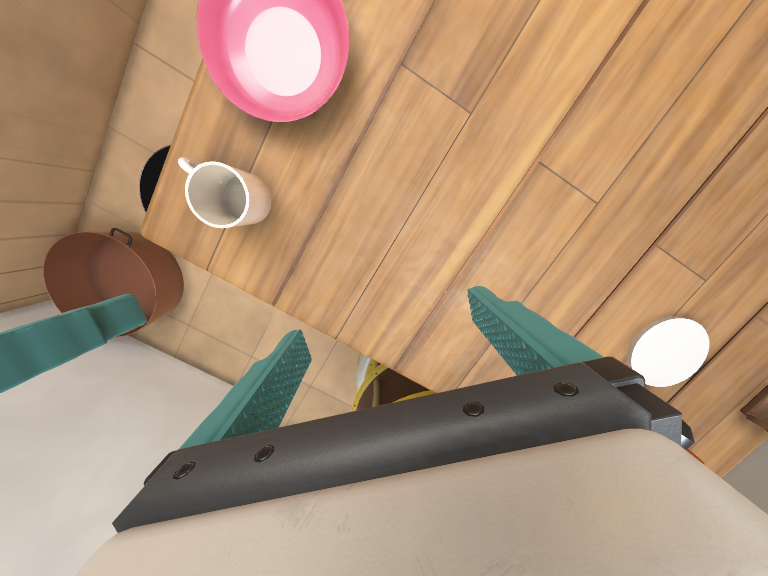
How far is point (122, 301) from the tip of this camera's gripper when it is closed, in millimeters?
185

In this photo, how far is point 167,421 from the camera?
1110mm

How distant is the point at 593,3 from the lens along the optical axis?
0.396 meters

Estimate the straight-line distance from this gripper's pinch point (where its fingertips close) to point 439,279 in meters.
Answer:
0.333

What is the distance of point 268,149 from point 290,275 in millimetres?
206

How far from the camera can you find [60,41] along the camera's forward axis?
0.868m

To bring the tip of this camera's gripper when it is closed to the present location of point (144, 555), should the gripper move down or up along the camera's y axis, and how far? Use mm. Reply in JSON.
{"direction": "down", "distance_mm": 22}

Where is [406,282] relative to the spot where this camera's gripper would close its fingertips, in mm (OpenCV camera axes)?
(39, -35, 317)

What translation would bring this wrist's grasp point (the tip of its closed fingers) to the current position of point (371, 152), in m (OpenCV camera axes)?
(-0.022, -0.242, 0.261)

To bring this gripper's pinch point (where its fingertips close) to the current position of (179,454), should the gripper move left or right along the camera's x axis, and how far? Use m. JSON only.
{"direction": "left", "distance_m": 0.056}

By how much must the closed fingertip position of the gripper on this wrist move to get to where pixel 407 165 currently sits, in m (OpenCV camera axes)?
(0.036, -0.223, 0.266)

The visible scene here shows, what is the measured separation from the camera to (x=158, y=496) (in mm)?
62

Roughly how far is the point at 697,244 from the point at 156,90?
1721 mm

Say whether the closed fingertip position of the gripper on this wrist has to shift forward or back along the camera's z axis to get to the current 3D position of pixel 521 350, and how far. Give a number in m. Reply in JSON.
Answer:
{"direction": "back", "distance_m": 0.074}

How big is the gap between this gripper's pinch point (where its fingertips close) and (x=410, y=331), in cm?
35.0

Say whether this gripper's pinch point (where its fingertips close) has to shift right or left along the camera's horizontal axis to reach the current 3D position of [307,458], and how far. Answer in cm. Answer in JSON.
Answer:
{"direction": "left", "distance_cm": 1.9}

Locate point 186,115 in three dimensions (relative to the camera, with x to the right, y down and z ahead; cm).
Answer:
(-30.6, -26.7, 43.1)

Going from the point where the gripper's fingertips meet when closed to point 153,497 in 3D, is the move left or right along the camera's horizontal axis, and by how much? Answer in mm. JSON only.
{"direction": "left", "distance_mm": 53}

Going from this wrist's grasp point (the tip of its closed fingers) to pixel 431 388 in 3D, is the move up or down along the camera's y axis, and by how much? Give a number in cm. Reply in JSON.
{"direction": "down", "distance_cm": 17.7}

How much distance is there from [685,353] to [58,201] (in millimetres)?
2007
